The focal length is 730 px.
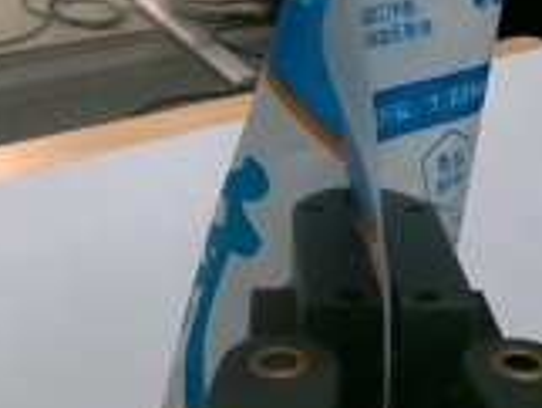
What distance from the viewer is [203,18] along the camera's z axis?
7.014 feet

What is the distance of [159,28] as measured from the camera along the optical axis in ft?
6.715

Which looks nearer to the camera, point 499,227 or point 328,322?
point 328,322

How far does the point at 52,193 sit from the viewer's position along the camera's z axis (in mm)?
356

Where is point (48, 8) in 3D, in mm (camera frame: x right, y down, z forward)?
(-585, -513, 2020)

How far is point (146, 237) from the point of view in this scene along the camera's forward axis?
341 mm

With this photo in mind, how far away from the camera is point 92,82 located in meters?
1.764

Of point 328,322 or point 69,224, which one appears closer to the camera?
point 328,322

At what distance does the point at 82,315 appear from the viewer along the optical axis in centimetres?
29.7

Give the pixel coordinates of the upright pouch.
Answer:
[388,69]

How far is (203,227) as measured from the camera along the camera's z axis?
35.4 centimetres

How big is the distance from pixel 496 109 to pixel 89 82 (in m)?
1.394

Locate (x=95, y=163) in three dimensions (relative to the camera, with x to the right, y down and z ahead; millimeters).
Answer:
(-88, -20, 381)

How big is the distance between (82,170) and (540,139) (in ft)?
0.973

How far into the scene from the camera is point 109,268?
321 mm

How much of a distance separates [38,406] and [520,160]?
1.083ft

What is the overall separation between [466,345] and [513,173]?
0.384 metres
